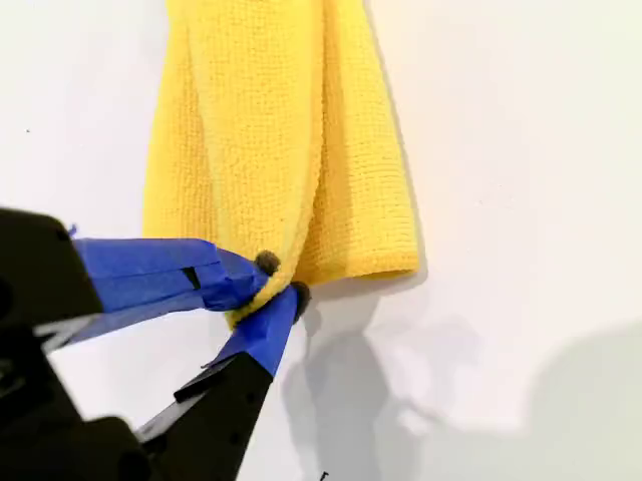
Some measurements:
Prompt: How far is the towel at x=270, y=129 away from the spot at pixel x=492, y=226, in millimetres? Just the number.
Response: 83

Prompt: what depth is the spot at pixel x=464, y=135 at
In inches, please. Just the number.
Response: 6

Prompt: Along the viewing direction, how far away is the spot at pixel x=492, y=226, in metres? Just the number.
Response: 0.15

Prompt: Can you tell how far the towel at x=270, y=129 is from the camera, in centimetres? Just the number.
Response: 16

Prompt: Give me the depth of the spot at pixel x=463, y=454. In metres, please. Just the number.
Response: 0.16

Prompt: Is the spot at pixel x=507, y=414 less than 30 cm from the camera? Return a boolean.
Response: True

